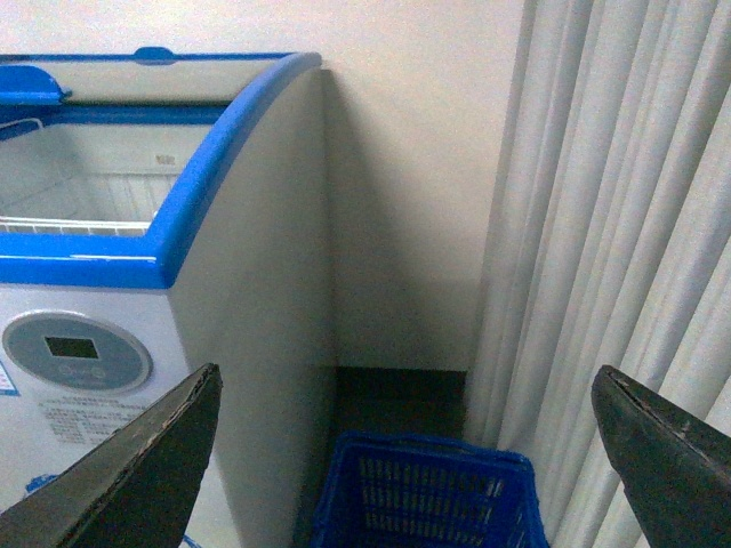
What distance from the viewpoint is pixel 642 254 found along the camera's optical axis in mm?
386

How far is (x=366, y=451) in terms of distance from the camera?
74.1 centimetres

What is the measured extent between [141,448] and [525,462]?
28.06 inches

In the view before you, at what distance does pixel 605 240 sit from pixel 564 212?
7.4cm

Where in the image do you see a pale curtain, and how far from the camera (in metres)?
[617,228], 0.425 metres

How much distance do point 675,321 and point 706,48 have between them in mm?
192

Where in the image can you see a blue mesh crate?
(425,497)

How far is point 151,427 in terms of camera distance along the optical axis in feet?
0.249

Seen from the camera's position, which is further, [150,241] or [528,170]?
[528,170]

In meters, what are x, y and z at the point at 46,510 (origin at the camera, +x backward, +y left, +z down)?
(-0.060, 0.043, 0.031)

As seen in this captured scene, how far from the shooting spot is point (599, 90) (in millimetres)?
434

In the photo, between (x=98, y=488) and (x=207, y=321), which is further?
(x=207, y=321)

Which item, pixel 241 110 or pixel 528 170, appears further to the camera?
pixel 528 170

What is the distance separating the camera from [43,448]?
40.2cm

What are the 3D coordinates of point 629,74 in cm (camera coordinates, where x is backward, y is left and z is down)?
(-39.4, -23.1, -17.9)

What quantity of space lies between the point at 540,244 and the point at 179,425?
1.923 ft

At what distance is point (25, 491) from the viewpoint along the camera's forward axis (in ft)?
1.456

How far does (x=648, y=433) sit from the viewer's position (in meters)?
0.081

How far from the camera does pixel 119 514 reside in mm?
66
